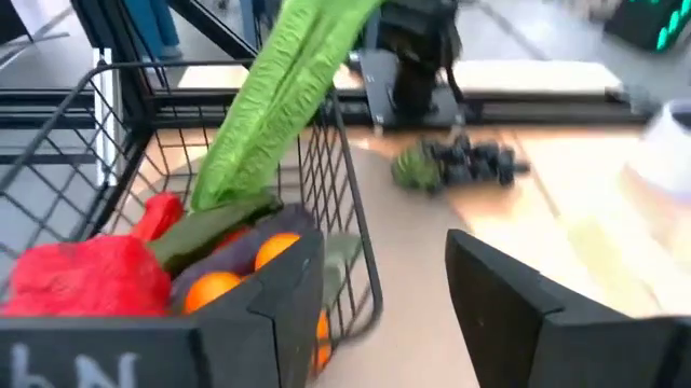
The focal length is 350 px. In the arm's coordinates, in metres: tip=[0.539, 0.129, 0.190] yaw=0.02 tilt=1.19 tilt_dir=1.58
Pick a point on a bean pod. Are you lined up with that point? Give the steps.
Bean pod: at (287, 102)
Going straight down, the gripper lands: below the image
Error right in the image ≈ -0.061 m
Error up in the image ≈ 0.211 m
Image right, in the arm's axes = (cos(yaw), sin(yaw)) = (cos(0.02), sin(0.02)) = (1.000, 0.020)
Image up, in the arm's axes = (-sin(yaw), cos(yaw)) = (-0.020, 1.000)
Move = error right × image right + error up × image up = -0.061 × (1.000, 0.020) + 0.211 × (-0.020, 1.000) = (-0.065, 0.210) m
New position = tip + move = (0.539, 0.129) + (-0.065, 0.210) = (0.474, 0.339) m
Length of the move = √((-0.065)² + 0.210²) = 0.220 m
Lined up (within 0.02 m)? 0.220 ≥ 0.02, so no
